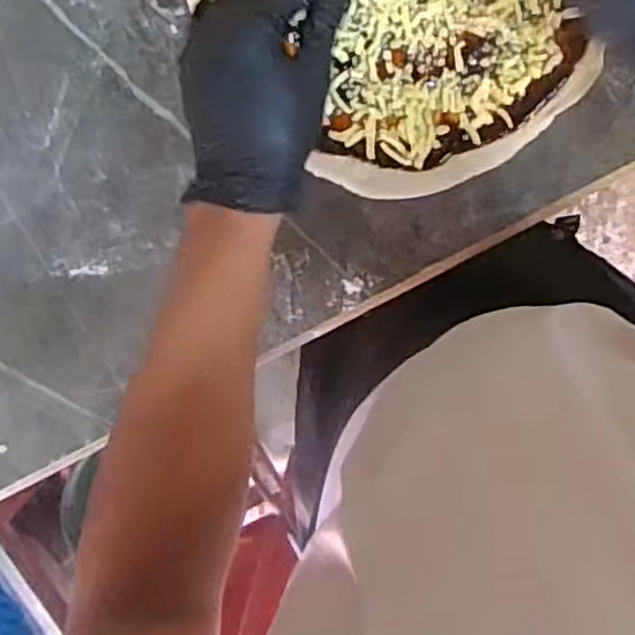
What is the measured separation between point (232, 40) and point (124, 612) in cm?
30.4

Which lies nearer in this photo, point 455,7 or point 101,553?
point 101,553

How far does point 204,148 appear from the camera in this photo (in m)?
0.43

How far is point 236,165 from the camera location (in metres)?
0.41

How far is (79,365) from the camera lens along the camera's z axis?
23.93 inches

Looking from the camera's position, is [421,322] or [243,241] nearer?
[243,241]

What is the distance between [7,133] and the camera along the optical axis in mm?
561

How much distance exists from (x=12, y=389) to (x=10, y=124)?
0.686 ft

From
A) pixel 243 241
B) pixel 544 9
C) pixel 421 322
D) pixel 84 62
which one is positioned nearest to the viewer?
pixel 243 241

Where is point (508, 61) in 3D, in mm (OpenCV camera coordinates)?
(138, -184, 502)

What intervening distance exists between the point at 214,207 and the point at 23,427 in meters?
0.32

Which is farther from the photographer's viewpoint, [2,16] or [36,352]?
[36,352]

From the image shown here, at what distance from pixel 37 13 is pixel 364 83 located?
243 millimetres

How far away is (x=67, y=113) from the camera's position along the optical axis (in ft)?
1.80

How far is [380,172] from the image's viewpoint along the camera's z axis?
1.748ft

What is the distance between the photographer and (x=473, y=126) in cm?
51.7

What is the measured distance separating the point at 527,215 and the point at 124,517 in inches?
13.52

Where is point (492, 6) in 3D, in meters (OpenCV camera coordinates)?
(0.125, -0.222, 0.492)

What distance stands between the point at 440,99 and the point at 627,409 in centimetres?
26.0

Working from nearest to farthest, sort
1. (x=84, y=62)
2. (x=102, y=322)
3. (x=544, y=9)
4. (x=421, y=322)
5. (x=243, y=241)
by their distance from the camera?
(x=243, y=241), (x=544, y=9), (x=84, y=62), (x=102, y=322), (x=421, y=322)

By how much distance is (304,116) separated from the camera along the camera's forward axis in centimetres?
41.5

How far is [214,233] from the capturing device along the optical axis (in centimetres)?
40.9

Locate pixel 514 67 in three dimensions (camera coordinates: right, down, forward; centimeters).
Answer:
(14.2, -18.0, 50.2)
